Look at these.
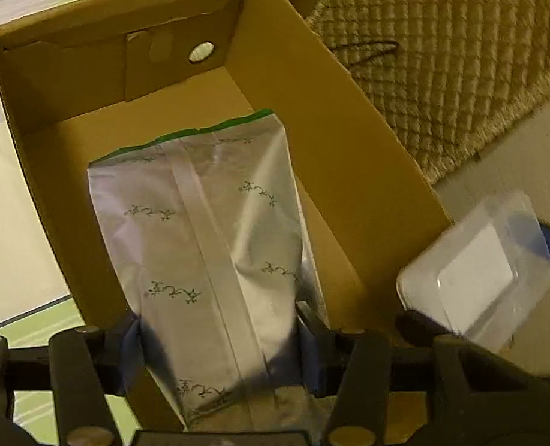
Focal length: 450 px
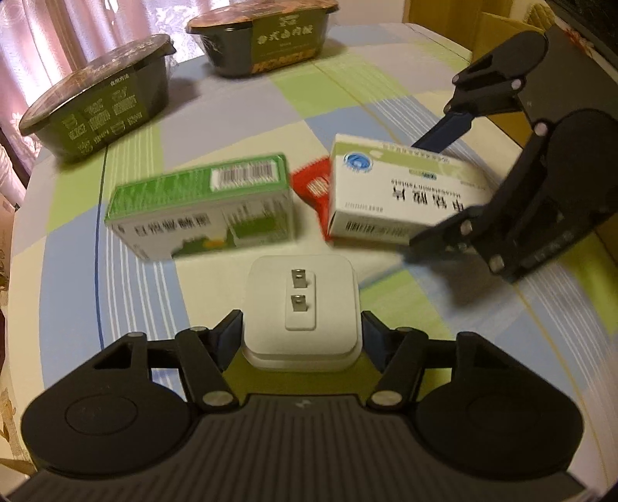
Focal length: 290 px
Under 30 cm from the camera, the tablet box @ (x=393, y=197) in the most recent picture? Yep.
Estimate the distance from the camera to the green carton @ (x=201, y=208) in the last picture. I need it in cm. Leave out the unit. 14.8
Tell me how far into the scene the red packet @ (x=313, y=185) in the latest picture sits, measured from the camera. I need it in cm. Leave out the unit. 20.1
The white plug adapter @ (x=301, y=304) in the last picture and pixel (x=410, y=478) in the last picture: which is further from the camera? white plug adapter @ (x=301, y=304) in the last picture
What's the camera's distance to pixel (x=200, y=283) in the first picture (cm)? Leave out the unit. 11.6
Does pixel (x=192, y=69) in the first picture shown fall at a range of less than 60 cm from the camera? Yep.
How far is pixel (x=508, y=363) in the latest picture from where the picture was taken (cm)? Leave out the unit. 6.6
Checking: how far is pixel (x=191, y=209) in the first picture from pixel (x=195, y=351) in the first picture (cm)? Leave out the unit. 3.8
